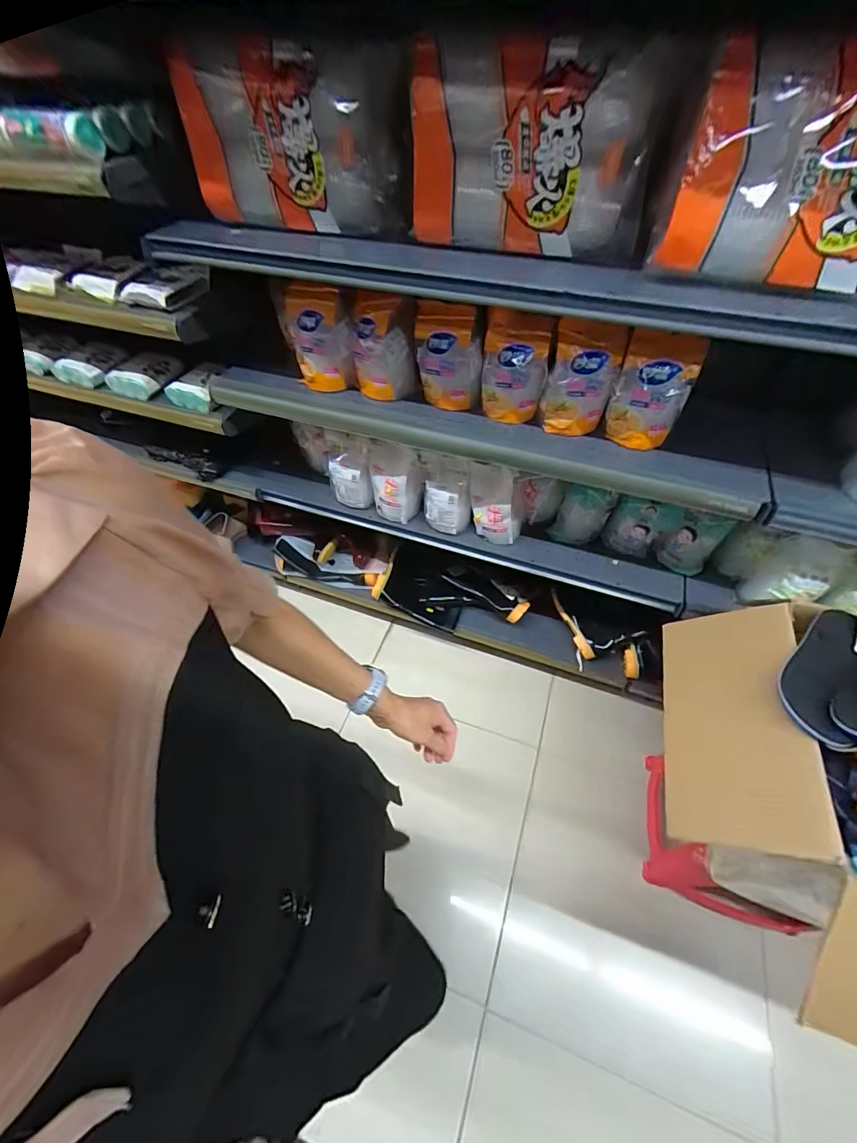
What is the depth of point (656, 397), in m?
0.75
